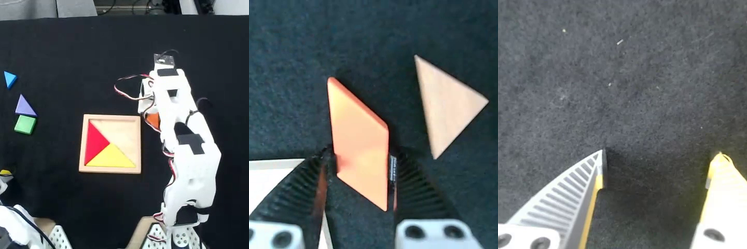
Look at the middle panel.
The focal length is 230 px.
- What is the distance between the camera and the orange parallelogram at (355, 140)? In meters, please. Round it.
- 0.11m.
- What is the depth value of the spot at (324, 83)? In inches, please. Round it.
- 4in.
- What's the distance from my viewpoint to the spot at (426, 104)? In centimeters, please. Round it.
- 10cm.
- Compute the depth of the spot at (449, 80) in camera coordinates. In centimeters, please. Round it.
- 9cm.
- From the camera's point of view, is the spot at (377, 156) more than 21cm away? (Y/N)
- N.
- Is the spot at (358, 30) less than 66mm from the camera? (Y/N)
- N.
